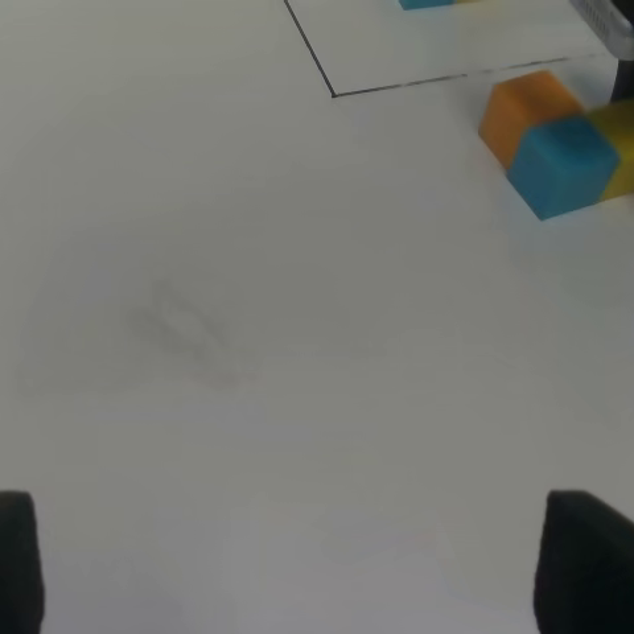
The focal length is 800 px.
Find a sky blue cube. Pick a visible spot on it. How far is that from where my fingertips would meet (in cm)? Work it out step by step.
Where the fingertips would meet: pixel (296, 517), depth ≈ 12.4 cm
Sky blue cube: pixel (564, 165), depth ≈ 44.7 cm
Ahead = object depth − fingertip depth = 44.7 − 12.4 = 32.3 cm
Right of the fingertips ≈ 15.8 cm
Down from the fingertips ≈ -11.7 cm
Straight-line distance = √(ahead² + right² + down²) = √(32.3² + 15.8² + (-11.7)²) = 37.8 cm
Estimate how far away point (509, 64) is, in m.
0.548
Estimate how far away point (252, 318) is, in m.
0.419
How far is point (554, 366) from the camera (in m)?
0.412
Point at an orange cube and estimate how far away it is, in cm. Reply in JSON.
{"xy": [532, 99], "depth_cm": 47.8}
